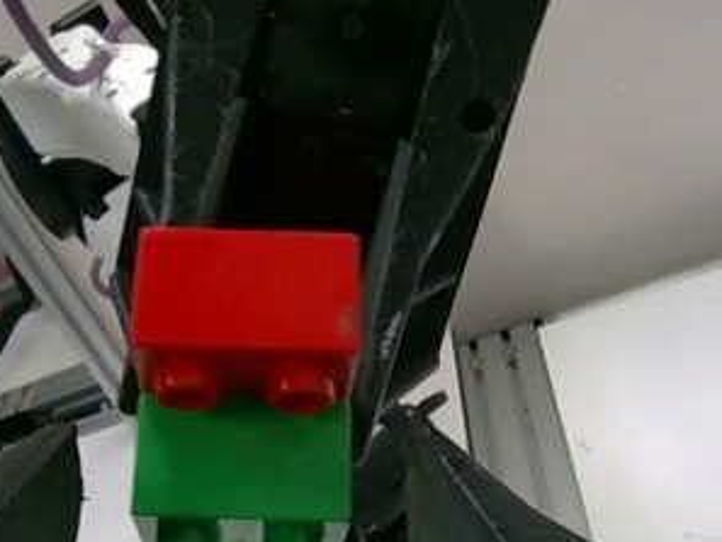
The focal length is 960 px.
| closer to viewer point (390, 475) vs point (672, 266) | point (390, 475) |
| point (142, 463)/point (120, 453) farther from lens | point (120, 453) |
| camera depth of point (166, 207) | 18.8 cm |
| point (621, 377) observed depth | 72.6 cm |
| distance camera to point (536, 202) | 82.6 cm |
